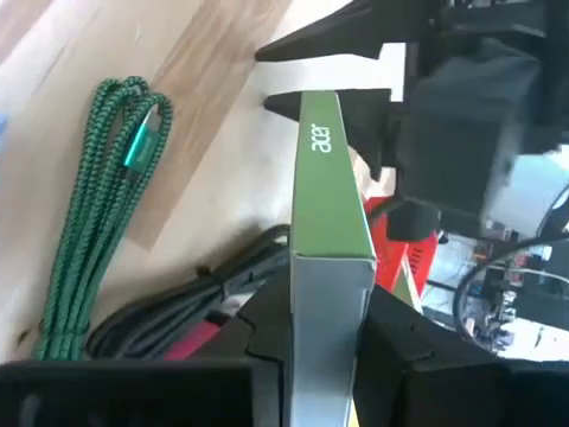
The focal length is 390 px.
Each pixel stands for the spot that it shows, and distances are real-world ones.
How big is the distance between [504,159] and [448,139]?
2.2cm

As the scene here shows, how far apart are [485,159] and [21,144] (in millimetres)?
156

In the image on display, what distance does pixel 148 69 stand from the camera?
160 mm

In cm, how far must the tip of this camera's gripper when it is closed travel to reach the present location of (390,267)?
26.4

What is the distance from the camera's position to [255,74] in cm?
21.7

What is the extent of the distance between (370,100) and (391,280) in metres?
0.187

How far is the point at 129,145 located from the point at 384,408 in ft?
0.408

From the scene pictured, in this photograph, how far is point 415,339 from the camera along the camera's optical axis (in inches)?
2.56

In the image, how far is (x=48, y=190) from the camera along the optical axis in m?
0.136

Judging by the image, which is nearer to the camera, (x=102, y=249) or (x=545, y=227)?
(x=102, y=249)

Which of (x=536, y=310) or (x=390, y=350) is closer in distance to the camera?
(x=390, y=350)

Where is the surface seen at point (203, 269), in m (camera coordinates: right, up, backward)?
(-0.044, -0.031, -0.208)

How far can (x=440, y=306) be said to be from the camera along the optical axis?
123.88 inches

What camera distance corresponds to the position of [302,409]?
8.8 cm

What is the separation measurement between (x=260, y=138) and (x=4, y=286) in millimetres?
150

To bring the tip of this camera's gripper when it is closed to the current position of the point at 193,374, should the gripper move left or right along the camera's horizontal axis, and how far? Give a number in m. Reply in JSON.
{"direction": "left", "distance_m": 0.017}

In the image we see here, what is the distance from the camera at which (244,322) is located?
7.1 cm

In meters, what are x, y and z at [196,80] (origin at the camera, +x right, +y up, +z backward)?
(-0.042, 0.064, -0.183)

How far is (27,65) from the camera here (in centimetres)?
12.3

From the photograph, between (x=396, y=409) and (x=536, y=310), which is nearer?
(x=396, y=409)

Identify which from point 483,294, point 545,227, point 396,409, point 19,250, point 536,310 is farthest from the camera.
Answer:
point 483,294

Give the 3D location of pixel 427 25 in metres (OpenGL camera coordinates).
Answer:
(0.062, 0.082, -0.168)

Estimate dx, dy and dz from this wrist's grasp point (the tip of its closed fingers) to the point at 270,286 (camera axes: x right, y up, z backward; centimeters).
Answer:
(-1.2, 0.2, 1.9)

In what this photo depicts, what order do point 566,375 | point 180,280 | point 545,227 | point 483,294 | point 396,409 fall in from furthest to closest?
point 483,294
point 545,227
point 180,280
point 396,409
point 566,375

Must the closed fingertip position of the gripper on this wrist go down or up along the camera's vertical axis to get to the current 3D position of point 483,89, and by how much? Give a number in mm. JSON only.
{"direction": "up", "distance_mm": 63}

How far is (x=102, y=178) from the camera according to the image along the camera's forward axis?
13.9cm
